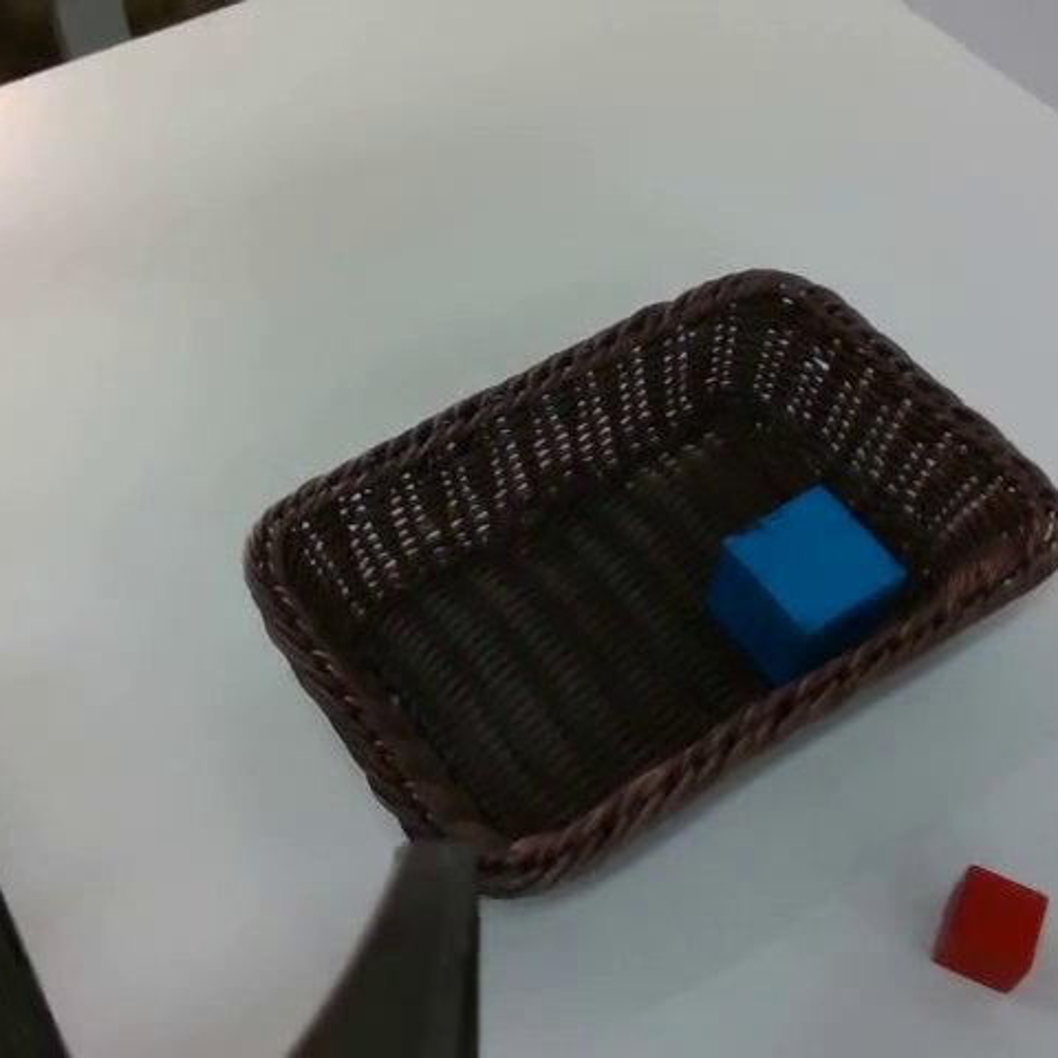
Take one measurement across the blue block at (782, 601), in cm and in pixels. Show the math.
True span ≈ 6.9 cm
Edge pixels: (736, 643), (864, 528)
Span in the image = √((864 − 736)² + (643 − 528)²) = 172 px
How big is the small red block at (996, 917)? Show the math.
True span ≈ 3.7 cm
Edge pixels: (972, 976), (1011, 883)
Span in the image = √((1011 − 972)² + (976 − 883)²) = 101 px
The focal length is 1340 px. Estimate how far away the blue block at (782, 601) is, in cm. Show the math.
Depth = focal length × true span ÷ span in the image = 1340 × 6.9 ÷ 172 = 53.8 cm
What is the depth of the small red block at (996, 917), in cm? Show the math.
Depth = focal length × true span ÷ span in the image = 1340 × 3.7 ÷ 101 = 49.1 cm
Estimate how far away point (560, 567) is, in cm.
58.9
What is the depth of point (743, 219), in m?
0.73
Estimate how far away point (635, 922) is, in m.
0.51
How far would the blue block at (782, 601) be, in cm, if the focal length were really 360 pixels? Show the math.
Depth = focal length × true span ÷ span in the image = 360 × 6.9 ÷ 172 = 14.4 cm
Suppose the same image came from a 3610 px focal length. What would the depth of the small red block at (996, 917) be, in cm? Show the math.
Depth = focal length × true span ÷ span in the image = 3610 × 3.7 ÷ 101 = 132.2 cm
